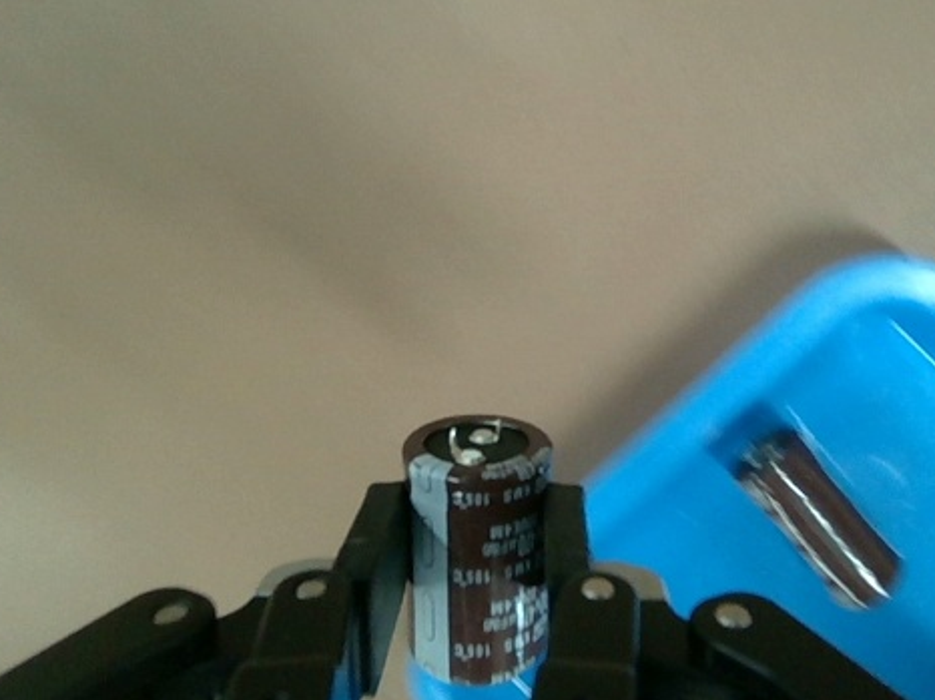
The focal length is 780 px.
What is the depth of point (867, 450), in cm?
28.6
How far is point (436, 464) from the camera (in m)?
0.14
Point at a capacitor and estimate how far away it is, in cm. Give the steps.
Position in the image: (478, 546)
Edges: (478, 416), (478, 684)
Span in pixels = 684 - 416 = 268 px
True span ≈ 5.1 cm
Distance from the camera = focal length · true span / span in pixels = 780 · 5.1 / 268 = 14.8 cm
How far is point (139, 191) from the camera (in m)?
0.33
